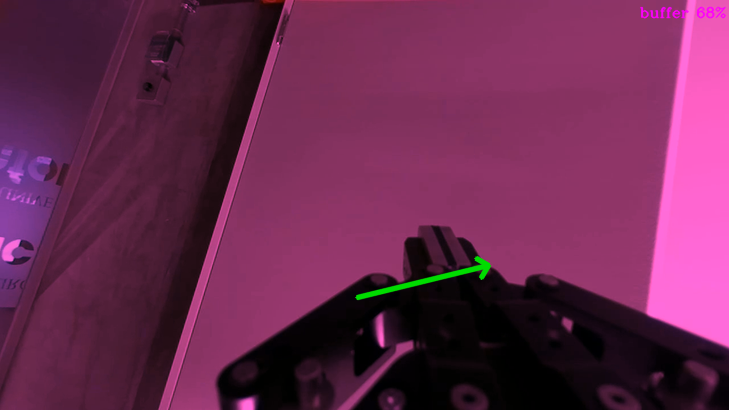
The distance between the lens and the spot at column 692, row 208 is 17.8 inches.
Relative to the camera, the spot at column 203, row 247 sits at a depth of 42.5 inches.
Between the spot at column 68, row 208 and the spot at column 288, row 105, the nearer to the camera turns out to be the spot at column 288, row 105.
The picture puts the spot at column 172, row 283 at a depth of 42.7 inches.
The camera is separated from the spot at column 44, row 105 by 48.7 inches.
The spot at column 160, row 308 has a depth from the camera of 42.5 inches.
